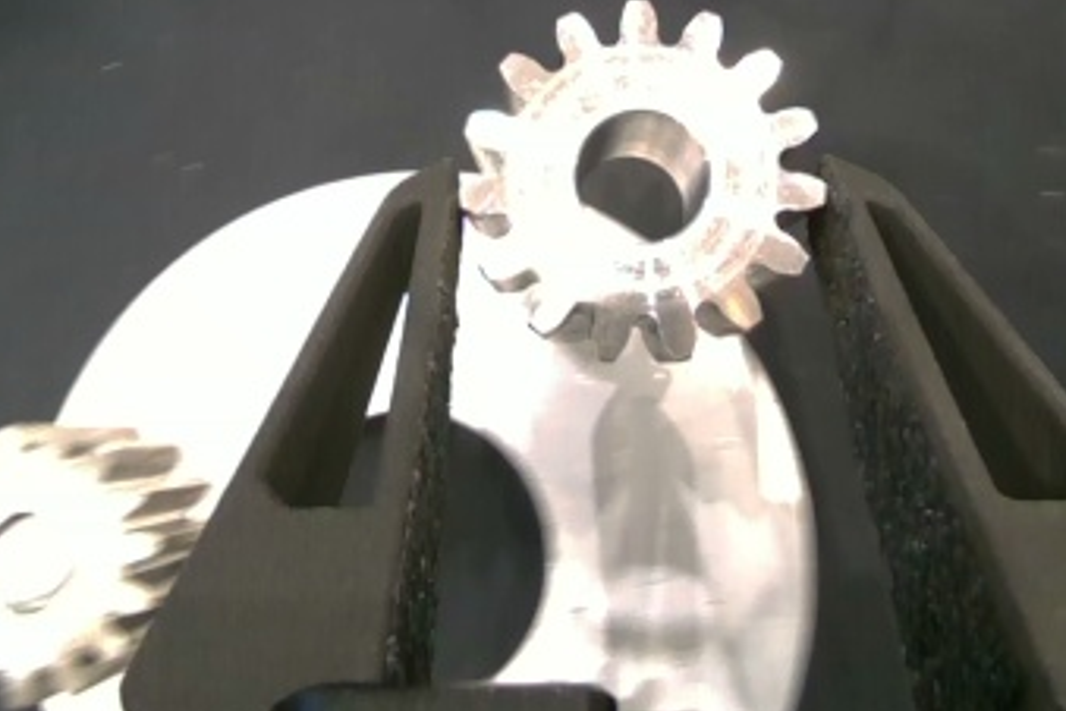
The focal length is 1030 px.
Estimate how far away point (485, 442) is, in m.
0.183
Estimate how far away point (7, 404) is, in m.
0.194
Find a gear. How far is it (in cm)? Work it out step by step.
Location: (646, 102)
Edges: (463, 180), (819, 180)
Size in the image = 819 − 463 = 356 px
Physical size ≈ 4.0 cm
Distance = focal length × physical size ÷ size in the image = 1030 × 4.0 ÷ 356 = 11.6 cm
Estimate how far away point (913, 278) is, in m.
0.102
